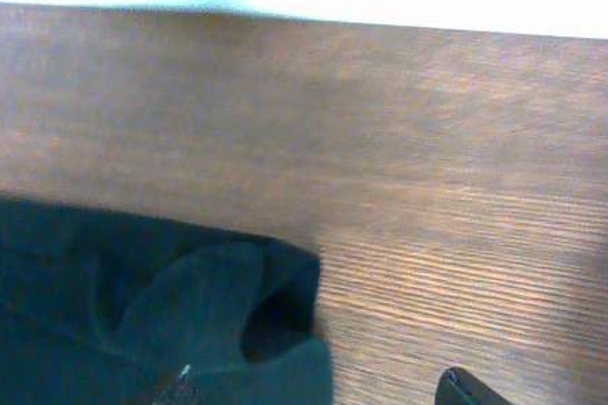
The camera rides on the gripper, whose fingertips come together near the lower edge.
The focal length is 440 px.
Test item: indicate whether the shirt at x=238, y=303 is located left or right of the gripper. left
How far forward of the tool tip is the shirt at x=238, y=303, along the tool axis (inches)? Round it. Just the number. 3
